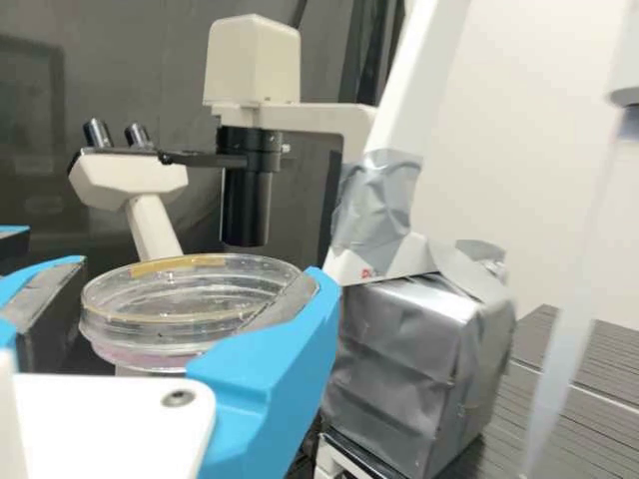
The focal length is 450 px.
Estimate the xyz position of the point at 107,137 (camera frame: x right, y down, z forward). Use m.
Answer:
(-0.258, -0.124, 0.552)

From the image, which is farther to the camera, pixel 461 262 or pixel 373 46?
pixel 373 46

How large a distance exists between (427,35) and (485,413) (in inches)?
9.88

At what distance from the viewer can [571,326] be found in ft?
0.608

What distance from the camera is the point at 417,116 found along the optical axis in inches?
11.28

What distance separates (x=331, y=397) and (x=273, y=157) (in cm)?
20.0

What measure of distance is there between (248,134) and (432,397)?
0.240m

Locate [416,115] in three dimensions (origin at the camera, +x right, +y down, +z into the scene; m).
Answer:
(0.062, -0.079, 0.286)

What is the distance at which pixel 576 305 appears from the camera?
186mm

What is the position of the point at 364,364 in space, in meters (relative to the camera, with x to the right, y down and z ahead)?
(0.029, 0.080, 0.288)

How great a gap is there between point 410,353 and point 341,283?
0.188ft

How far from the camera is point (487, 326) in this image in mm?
267

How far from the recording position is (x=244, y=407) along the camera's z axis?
71mm

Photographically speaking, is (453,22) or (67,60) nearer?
(453,22)

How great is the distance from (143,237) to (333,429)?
1.059 feet

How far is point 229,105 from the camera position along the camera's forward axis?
36.3 centimetres

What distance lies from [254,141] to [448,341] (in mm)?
221

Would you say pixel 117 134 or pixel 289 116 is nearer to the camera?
pixel 289 116

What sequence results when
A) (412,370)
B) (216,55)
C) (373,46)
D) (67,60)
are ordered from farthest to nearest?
(373,46) → (67,60) → (216,55) → (412,370)

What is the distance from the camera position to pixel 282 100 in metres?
0.372

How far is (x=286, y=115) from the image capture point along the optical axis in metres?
0.335

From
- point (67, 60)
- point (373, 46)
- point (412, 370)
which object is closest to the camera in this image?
point (412, 370)

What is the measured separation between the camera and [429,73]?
0.284 metres
